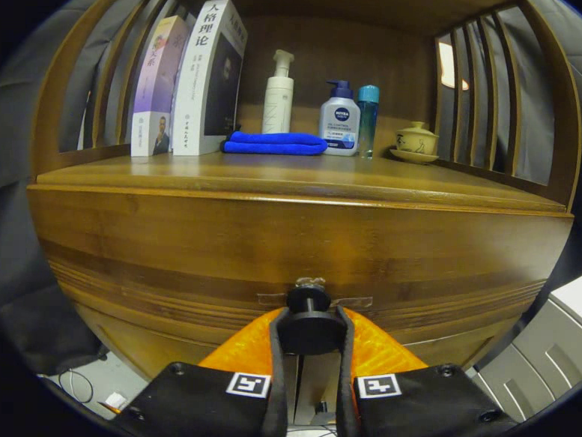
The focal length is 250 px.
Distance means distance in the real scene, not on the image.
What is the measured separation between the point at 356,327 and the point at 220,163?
167 mm

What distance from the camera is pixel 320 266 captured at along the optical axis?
132mm

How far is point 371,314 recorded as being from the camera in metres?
0.145

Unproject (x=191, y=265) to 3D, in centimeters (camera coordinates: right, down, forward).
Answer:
(-5.9, 3.1, 13.3)

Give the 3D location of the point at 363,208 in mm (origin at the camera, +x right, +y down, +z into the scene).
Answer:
(37, -6, 121)

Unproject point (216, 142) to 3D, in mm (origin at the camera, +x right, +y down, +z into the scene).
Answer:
(-104, -118, 313)

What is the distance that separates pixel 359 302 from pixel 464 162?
359 millimetres

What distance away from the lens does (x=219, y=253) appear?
13.0cm

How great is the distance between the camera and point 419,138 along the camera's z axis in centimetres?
34.2

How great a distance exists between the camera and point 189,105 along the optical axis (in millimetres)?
237

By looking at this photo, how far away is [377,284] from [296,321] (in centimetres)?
5.9

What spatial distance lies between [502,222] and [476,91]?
0.323 metres

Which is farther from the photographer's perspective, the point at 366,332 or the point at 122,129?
the point at 122,129

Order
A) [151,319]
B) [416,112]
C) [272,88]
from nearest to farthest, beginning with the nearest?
1. [151,319]
2. [272,88]
3. [416,112]

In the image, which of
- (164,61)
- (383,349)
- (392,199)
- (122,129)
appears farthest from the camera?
(122,129)

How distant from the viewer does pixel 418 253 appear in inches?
5.08

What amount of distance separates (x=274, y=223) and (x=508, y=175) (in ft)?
1.037

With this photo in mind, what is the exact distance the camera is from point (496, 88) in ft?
0.696

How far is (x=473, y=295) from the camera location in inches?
5.61

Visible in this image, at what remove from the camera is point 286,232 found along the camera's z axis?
12.5 cm

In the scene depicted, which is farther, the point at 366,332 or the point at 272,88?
the point at 272,88

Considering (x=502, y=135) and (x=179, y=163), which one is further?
(x=502, y=135)

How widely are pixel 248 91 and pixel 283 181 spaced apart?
39.9 cm
